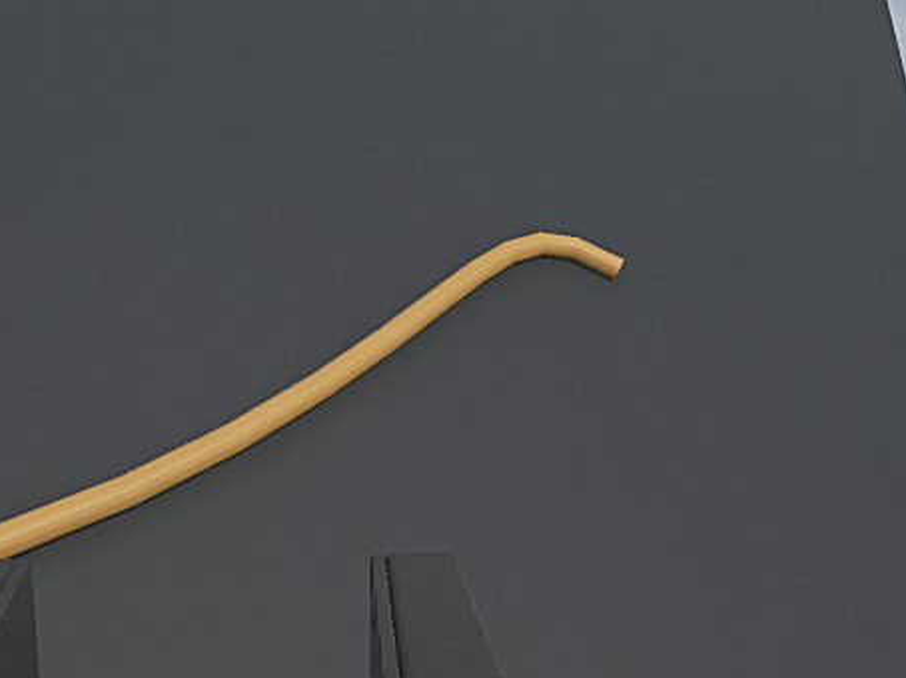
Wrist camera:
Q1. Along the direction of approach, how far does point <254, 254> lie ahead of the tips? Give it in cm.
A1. 12.1 cm

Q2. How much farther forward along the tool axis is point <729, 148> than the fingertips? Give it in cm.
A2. 20.3 cm

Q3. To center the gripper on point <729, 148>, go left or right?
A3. Right

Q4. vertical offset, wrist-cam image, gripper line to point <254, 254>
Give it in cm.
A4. Up by 0.2 cm

